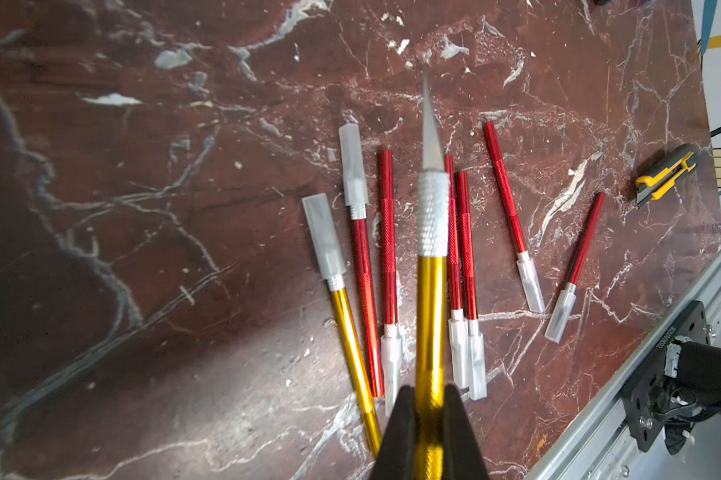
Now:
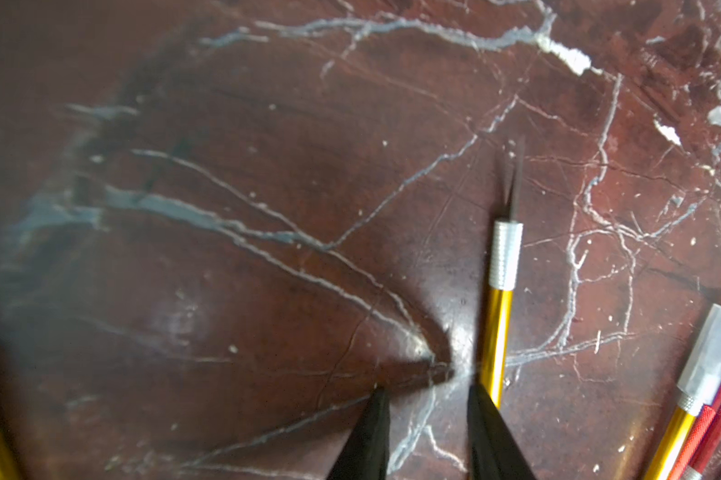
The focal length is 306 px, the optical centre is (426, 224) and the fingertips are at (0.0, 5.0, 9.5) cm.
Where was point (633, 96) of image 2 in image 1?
[28, 92]
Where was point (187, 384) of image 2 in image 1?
out of view
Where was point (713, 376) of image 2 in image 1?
[331, 252]
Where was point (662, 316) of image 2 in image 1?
[256, 236]
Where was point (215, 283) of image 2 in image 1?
out of view
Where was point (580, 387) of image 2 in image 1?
[200, 338]
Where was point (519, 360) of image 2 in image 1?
[88, 361]
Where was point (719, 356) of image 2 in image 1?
[324, 235]
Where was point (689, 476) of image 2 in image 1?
[387, 331]
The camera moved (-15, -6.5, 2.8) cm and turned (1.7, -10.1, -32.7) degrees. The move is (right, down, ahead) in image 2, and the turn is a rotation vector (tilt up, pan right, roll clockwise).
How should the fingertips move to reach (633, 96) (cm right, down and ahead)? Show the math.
Match in image 1: (28, 92)
Lens distortion: small
Without the rotation = (28, 92) rotated by (-1.7, 10.1, 32.7) degrees = (252, -26)
Parallax in x = 252 - 633 = -381 px
Pixels from centre = 252 - 426 = -174 px
Depth = (focal length · move right - pixels from centre · move ahead) / parallax = (306 · (-15) - (-174) · 2.8) / (-381) = (-4590 - (-487.2)) / (-381) = -4102.8 / (-381) = 10.8 cm
Right of the camera ≈ 7.3 cm
Down from the camera ≈ -4.2 cm
From the fingertips = (right, down, depth) - fingertips = (7.3, -4.2, 10.8) - (0.0, 5.0, 9.5) = (7.3, -9.2, 1.3) cm
Between the fingers? no
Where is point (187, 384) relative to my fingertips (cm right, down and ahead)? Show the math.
Match in image 1: out of view, so can't triangulate
Depth by eye ≈ 7.8 cm
Right of the camera ≈ -6.1 cm
Down from the camera ≈ 3.9 cm
From the fingertips = (right, down, depth) - fingertips = (-6.1, 3.9, 7.8) - (0.0, 5.0, 9.5) = (-6.1, -1.1, -1.7) cm
Between the fingers? no
